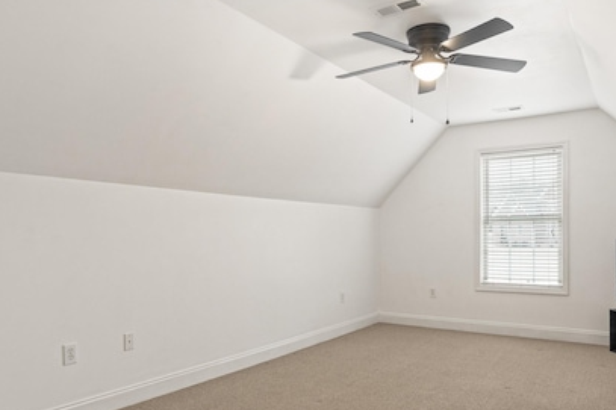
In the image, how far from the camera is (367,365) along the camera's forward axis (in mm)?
4770

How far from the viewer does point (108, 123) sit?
11.1 feet

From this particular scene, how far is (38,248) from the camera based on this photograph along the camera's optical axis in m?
3.34

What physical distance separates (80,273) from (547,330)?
15.8 feet

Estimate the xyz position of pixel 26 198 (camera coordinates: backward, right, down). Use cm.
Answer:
(-331, -169, -3)

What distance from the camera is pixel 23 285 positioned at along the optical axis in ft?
10.7

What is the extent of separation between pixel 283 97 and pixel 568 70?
7.76ft

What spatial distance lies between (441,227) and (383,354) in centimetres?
208

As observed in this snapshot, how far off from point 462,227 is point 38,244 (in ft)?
15.4

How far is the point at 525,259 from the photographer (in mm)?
6007

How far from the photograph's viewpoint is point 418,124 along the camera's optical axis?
235 inches

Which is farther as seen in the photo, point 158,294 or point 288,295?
point 288,295

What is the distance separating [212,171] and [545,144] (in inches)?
150

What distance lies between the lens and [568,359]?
15.8 feet

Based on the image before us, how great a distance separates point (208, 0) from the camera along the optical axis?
305cm

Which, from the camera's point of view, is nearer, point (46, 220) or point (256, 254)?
point (46, 220)

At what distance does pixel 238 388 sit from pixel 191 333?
594 mm

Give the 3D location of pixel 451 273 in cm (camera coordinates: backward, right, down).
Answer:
(-643, 181, 86)

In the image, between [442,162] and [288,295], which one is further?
[442,162]

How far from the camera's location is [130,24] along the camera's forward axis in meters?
2.91

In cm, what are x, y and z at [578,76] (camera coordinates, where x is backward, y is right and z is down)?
(-448, 234, -110)

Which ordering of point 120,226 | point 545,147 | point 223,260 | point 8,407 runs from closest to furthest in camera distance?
point 8,407 → point 120,226 → point 223,260 → point 545,147

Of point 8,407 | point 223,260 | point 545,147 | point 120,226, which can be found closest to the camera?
point 8,407
